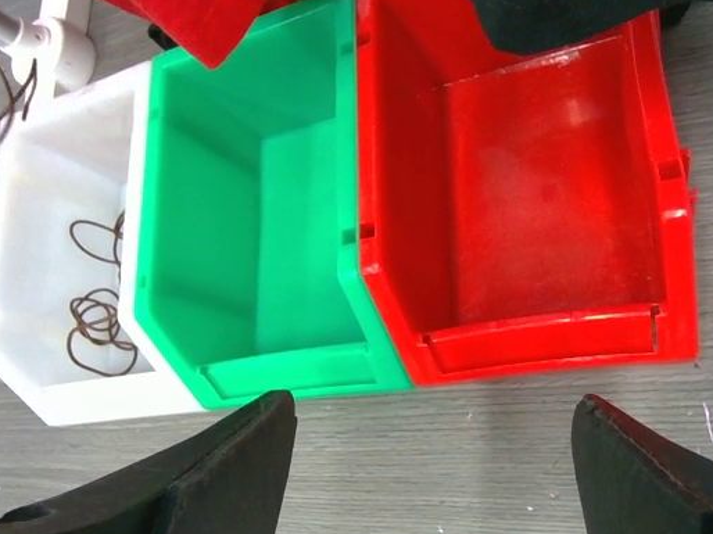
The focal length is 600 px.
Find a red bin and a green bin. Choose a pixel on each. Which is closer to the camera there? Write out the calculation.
Red bin: at (527, 205), depth ≈ 29.5 cm
Green bin: at (254, 307), depth ≈ 34.7 cm
Depths: 29.5 < 34.7
Closer: red bin
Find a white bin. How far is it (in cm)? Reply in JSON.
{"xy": [70, 160], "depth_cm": 37.9}
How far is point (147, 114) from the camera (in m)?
0.30
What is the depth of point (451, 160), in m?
0.32
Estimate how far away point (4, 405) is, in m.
0.42
